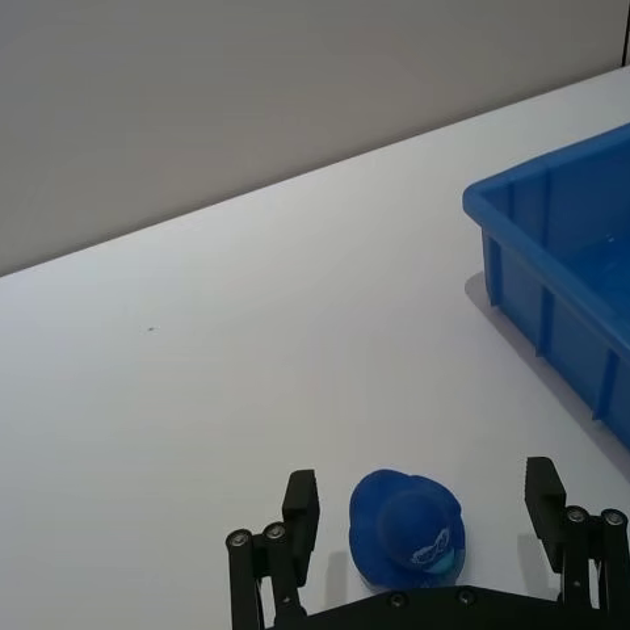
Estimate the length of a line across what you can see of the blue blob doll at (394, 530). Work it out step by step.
Actual span ≈ 4.3 cm
Edge pixels: (349, 530), (463, 530)
Span in the image = 463 - 349 = 114 px
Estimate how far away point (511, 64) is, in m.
0.484
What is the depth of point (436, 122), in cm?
48.8
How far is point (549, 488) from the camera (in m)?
0.167
